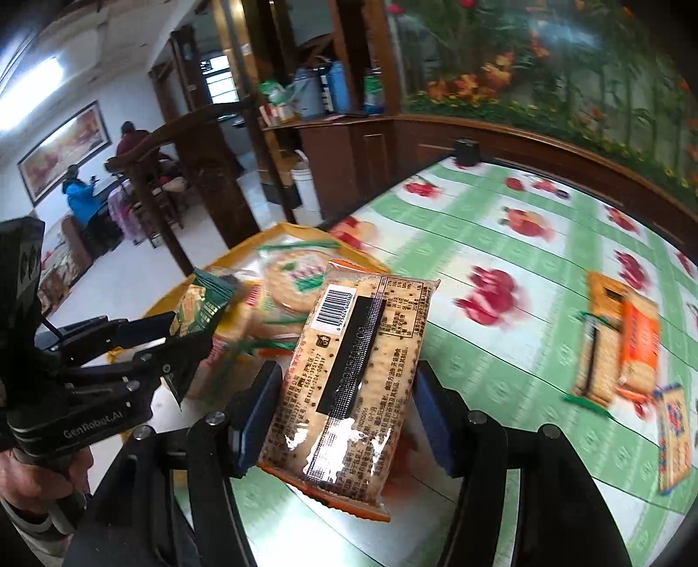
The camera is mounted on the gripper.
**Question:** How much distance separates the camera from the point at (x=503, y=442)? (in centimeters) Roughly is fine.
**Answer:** 6 centimeters

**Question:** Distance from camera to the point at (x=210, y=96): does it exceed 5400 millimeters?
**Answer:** no

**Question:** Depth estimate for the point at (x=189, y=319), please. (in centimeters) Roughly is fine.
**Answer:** 16 centimeters

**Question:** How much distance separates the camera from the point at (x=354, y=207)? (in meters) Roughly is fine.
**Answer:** 0.41 meters

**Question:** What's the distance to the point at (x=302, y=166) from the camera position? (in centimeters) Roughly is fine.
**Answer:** 184 centimeters

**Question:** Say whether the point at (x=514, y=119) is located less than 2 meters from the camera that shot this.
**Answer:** yes

